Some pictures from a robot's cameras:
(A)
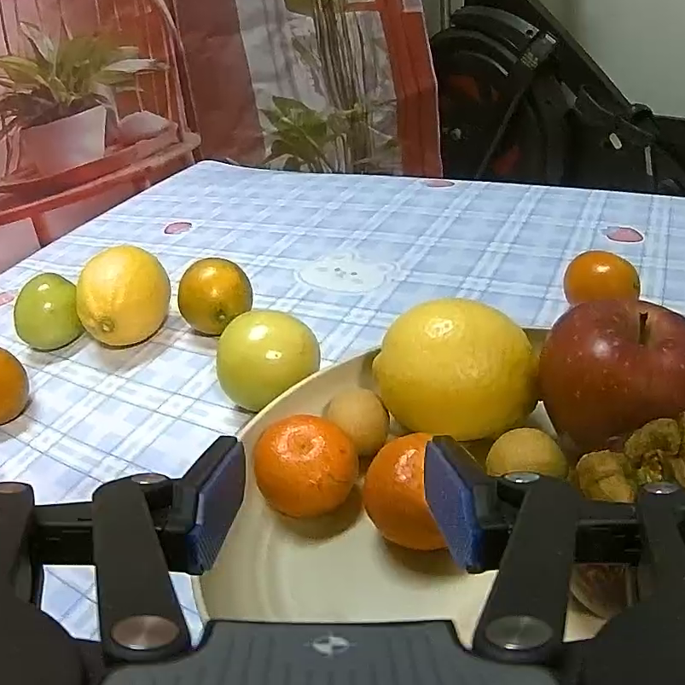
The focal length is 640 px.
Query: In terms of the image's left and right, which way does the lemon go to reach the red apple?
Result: right
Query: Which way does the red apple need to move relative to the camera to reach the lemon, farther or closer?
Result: farther
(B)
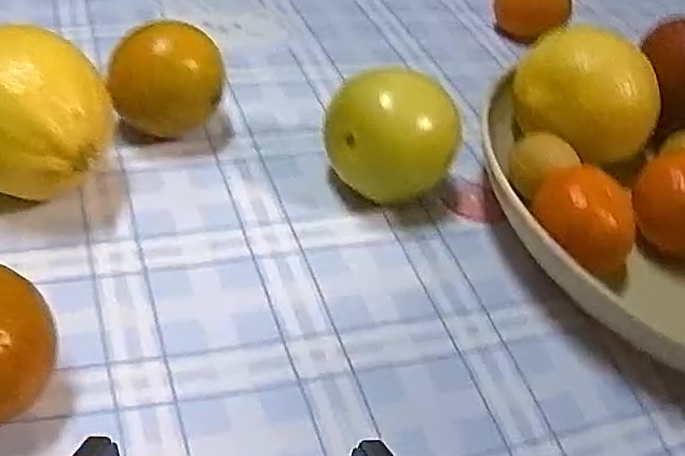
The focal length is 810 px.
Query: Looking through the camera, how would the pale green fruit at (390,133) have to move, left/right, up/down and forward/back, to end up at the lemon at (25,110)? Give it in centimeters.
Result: left 10.5 centimeters, then up 0.3 centimeters, then back 2.0 centimeters
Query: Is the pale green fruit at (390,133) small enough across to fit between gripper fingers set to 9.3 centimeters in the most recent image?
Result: yes
